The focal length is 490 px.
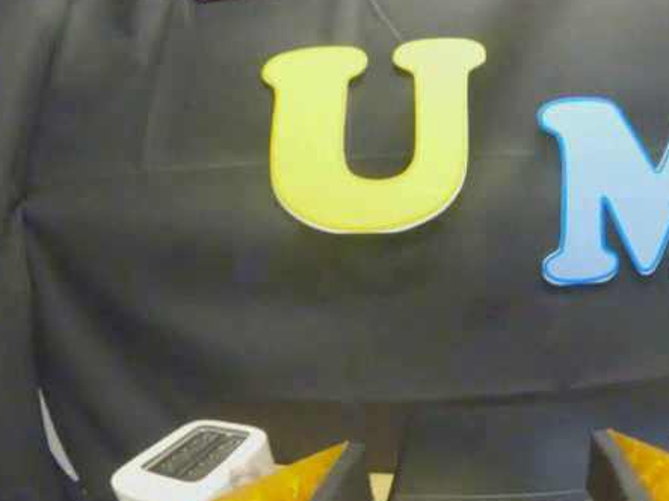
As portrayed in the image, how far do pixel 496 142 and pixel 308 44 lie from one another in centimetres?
36.8

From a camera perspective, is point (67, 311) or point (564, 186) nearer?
point (564, 186)

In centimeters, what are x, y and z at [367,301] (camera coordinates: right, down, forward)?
(4.8, 8.6, 72.2)

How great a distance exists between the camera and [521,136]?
654 mm

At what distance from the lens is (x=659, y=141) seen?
60.2 centimetres

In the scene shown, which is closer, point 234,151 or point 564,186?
point 564,186

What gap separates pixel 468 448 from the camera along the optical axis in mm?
462

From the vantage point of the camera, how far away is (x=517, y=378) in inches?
26.68

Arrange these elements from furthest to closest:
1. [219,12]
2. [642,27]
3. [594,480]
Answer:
[219,12] → [642,27] → [594,480]

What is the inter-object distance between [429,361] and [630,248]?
364mm

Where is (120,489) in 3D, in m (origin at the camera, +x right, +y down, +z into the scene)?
(-0.263, 0.297, 0.446)

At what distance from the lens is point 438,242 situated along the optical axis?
2.272 ft

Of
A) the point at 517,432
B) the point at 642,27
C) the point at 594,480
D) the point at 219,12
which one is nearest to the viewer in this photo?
the point at 594,480

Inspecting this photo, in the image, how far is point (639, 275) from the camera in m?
0.613

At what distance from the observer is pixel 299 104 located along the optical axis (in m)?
0.738

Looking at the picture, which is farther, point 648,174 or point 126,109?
point 126,109

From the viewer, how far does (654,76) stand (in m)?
0.592

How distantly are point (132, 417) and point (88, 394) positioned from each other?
102mm

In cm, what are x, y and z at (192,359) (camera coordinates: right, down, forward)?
(-25.4, 21.1, 79.8)

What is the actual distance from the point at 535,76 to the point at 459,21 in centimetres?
16.4

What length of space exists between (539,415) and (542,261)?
0.864 ft

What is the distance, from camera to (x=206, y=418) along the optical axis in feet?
2.689

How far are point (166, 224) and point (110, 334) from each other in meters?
0.267
